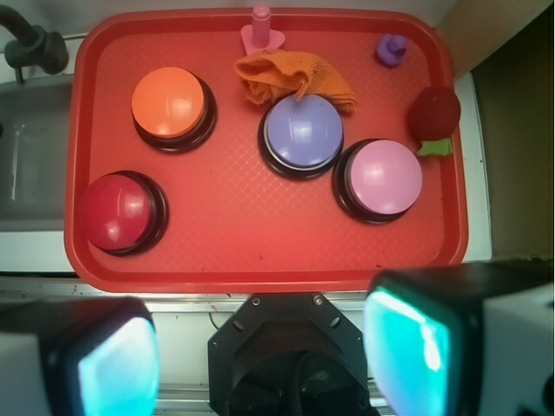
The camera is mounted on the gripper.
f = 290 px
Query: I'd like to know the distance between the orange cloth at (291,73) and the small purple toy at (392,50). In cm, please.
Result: 13.9 cm
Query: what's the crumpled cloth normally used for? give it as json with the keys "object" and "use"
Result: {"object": "cloth", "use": "wiping and cleaning surfaces"}
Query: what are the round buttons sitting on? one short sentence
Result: they're sitting on a red plastic tray next to a sink.
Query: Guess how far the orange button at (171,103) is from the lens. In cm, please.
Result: 27.1 cm
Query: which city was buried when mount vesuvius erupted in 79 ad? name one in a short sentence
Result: pompeii was buried by the eruption.
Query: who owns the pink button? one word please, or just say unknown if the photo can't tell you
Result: unknown
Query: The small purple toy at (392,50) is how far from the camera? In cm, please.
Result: 29.4 cm
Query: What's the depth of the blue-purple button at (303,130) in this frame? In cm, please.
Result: 26.7 cm
